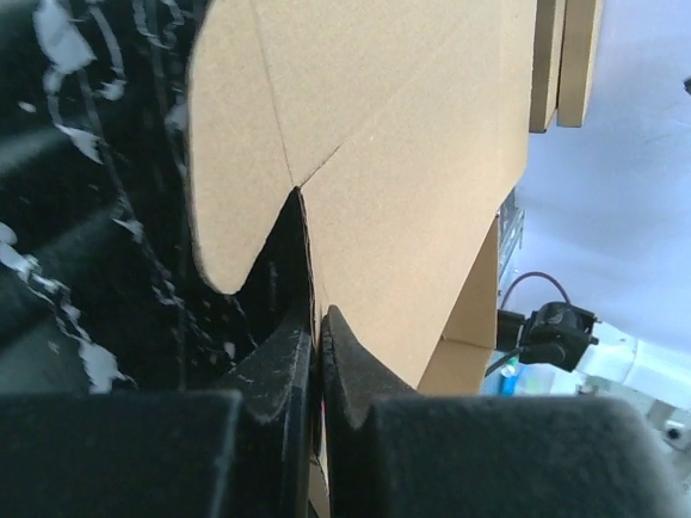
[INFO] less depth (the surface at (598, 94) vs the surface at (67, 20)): the surface at (67, 20)
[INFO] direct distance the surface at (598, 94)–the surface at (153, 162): 0.747 m
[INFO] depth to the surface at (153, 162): 0.167 m
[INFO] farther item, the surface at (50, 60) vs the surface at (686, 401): the surface at (686, 401)
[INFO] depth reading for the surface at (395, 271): 0.206 m
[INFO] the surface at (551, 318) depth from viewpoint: 0.654 m
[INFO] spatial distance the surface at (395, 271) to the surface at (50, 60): 0.146 m
